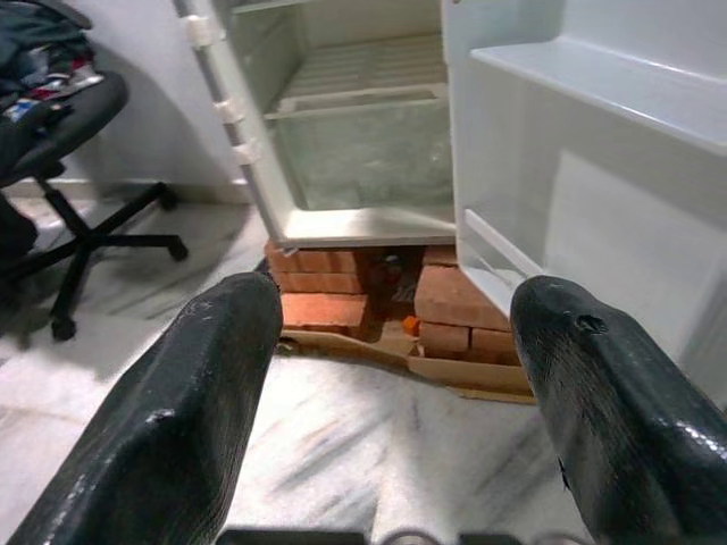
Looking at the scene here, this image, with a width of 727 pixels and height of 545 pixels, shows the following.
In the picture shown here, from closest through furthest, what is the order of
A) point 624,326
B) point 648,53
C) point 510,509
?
point 624,326 < point 648,53 < point 510,509

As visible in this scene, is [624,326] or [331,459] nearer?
[624,326]

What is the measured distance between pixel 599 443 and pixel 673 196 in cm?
38.6

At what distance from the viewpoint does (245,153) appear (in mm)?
791

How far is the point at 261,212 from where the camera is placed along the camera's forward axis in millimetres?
880

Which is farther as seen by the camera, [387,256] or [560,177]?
[387,256]

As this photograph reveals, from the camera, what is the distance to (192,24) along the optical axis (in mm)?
644

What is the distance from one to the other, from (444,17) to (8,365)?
1287 millimetres

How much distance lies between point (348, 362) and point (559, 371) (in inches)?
35.78

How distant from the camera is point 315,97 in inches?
31.25

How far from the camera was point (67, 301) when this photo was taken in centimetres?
119.7

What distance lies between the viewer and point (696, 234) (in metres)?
0.36

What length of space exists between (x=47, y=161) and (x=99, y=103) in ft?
0.66

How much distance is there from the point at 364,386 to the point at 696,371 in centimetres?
62.4

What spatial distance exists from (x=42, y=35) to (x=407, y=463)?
3.999 feet

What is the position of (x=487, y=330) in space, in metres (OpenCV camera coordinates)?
(0.214, 0.103, 0.819)

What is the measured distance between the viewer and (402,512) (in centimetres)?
75.5

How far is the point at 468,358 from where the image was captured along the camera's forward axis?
2.862 ft

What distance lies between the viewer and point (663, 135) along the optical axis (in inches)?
13.74

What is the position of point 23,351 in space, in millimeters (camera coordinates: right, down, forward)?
(-878, 201, 1172)

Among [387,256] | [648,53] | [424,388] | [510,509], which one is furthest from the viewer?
[387,256]

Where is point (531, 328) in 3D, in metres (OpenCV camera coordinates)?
(0.033, 0.011, 0.092)
